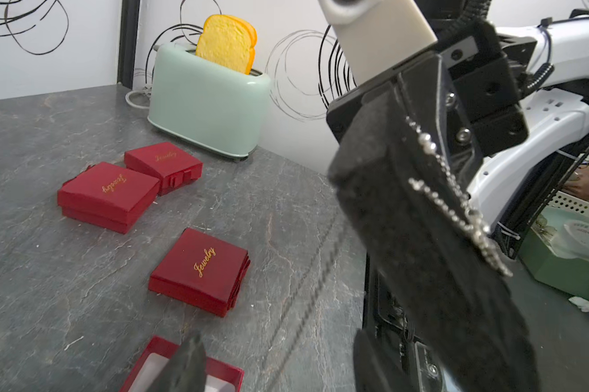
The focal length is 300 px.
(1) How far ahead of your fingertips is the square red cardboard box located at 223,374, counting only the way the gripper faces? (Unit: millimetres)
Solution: 90 mm.
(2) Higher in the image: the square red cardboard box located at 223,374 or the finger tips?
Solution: The finger tips.
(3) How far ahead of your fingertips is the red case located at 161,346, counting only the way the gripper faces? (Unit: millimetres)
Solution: 98 mm.
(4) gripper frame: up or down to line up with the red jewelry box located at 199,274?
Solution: Down.
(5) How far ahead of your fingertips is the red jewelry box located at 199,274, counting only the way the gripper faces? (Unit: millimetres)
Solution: 181 mm.
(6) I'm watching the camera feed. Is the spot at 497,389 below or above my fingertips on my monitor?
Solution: Below.
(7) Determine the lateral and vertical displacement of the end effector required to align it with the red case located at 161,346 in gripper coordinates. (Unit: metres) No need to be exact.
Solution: Left: 0.10 m, down: 0.15 m.
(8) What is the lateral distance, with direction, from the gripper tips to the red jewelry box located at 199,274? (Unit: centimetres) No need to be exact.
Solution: Left: 9 cm.
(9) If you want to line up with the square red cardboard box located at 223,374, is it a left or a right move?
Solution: Left.
